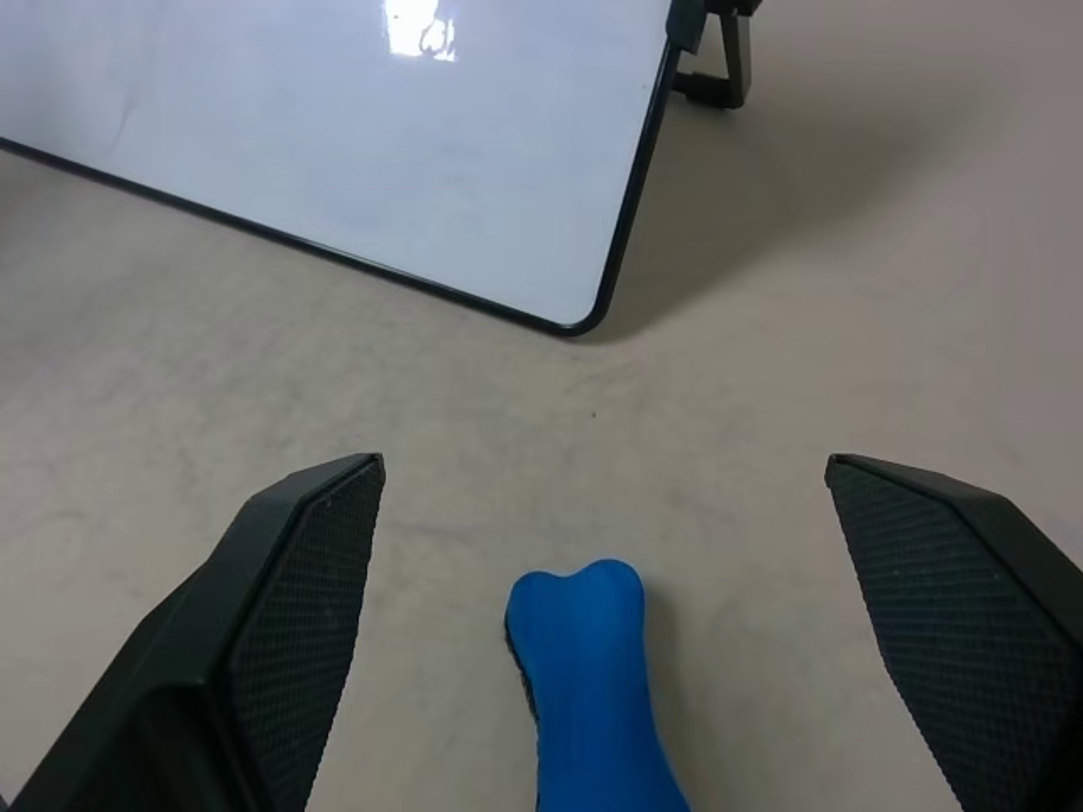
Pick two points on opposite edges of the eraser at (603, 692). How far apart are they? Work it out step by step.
Physical size ≈ 2.8 cm
Opposite edges: (530, 705), (649, 685)
Apparent size = √((649 - 530)² + (705 - 685)²) = 121 px
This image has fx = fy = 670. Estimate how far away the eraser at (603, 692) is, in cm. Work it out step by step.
Depth = focal length · physical size / apparent size = 670 · 2.8 / 121 = 15.5 cm
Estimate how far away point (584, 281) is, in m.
0.211
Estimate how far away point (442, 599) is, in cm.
18.2
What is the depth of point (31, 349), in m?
0.222
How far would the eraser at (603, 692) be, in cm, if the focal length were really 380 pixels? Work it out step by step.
Depth = focal length · physical size / apparent size = 380 · 2.8 / 121 = 8.8 cm
